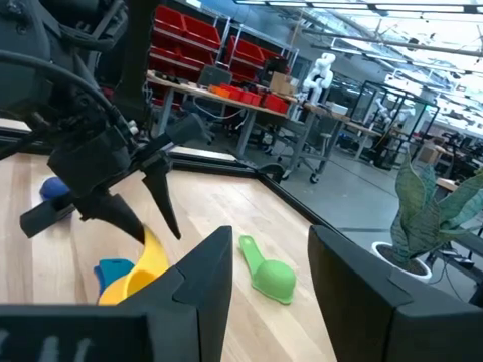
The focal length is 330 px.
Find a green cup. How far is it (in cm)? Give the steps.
Pixel: (271, 272)
Opposite edges: (252, 285), (272, 261)
Span in pixels = √((272 − 252)² + (285 − 261)²) = 31 px
Actual span ≈ 4.2 cm
Distance from the camera = focal length × actual span / span in pixels = 330 × 4.2 / 31 = 44.7 cm
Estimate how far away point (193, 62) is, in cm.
399.0
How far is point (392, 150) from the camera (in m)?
5.592
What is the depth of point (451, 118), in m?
5.176
